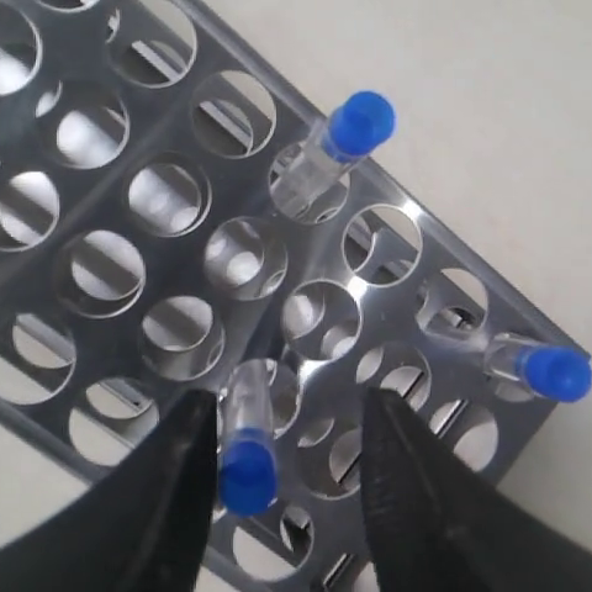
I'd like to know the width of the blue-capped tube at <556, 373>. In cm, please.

I'd estimate 1.2 cm.

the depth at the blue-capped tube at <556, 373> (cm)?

Estimated at 14.3 cm.

